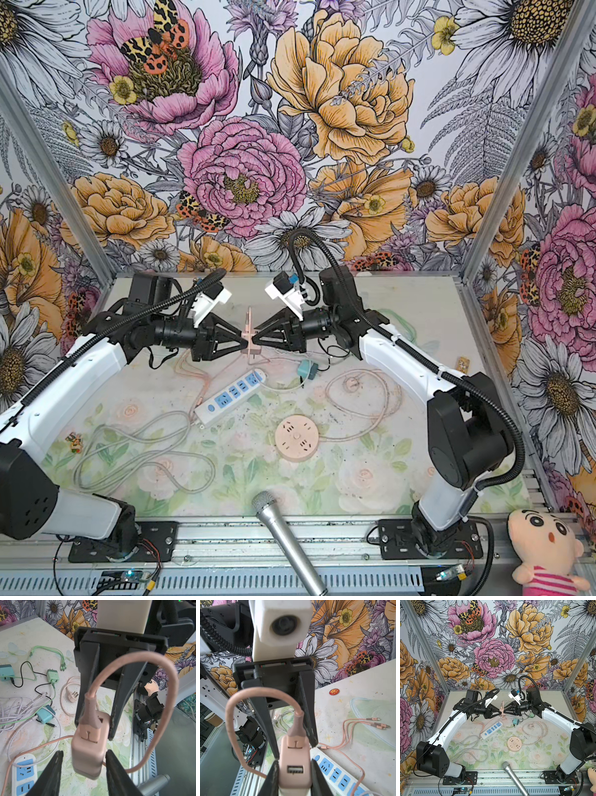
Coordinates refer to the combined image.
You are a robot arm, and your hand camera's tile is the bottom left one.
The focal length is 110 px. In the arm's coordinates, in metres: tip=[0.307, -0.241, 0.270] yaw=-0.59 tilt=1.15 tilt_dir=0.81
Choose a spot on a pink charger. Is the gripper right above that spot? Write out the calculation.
Pink charger: pixel (87, 756)
Going straight down, the gripper lands at: (83, 758)
Offset right in the image ≈ -0.003 m
Offset up in the image ≈ -0.002 m
Image right, in the arm's axes = (cos(yaw), sin(yaw)) = (cos(-0.59), sin(-0.59)) = (0.831, -0.556)
Image up, in the arm's axes = (-sin(yaw), cos(yaw)) = (0.556, 0.831)
Move = offset right · image right + offset up · image up = -0.003 · (0.831, -0.556) + (-0.002) · (0.556, 0.831) = (-0.004, 0.000) m
Target = tip + move = (0.307, -0.241) + (-0.004, 0.000) = (0.303, -0.241) m
Distance to move = √((-0.004)² + 0.000²) = 0.004 m
Lined up (within 0.02 m)? 0.004 < 0.02, so yes
